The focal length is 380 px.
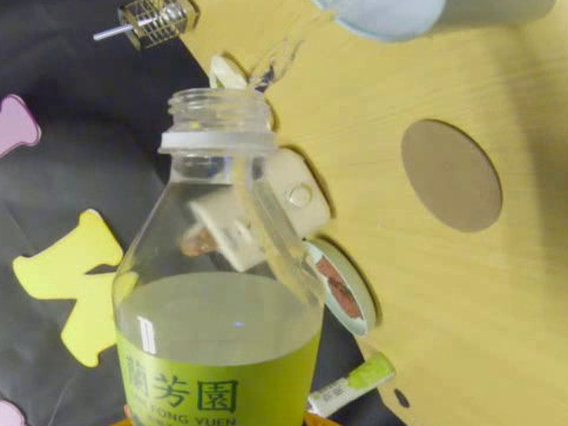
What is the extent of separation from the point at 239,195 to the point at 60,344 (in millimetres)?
946

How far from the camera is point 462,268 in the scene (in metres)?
0.383

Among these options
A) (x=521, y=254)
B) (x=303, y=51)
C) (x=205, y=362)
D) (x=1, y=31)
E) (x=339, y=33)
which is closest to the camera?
(x=205, y=362)

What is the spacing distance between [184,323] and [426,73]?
286 millimetres

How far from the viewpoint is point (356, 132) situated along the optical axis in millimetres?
456

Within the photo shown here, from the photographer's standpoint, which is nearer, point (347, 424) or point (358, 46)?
point (358, 46)

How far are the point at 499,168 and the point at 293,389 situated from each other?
0.814 ft

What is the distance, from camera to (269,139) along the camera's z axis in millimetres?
106

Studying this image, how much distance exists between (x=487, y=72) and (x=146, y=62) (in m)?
0.777

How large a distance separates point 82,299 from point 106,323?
88 mm

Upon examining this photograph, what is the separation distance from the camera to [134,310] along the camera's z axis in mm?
87

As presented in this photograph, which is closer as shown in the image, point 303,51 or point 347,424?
point 303,51

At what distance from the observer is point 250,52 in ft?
1.854

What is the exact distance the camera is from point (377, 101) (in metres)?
0.370

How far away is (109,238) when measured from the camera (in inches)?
31.17

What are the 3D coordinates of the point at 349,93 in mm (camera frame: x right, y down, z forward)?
(78, -158, 410)

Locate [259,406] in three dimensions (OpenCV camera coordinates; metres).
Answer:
(-0.005, 0.058, 0.088)

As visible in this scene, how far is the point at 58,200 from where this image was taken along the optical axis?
2.493ft

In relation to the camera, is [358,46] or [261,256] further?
[358,46]

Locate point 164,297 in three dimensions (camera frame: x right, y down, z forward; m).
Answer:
(-0.029, 0.024, 0.087)

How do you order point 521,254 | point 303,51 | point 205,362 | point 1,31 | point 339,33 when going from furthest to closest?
1. point 1,31
2. point 303,51
3. point 339,33
4. point 521,254
5. point 205,362

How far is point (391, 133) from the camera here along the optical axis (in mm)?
386

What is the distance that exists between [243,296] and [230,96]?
0.062 m
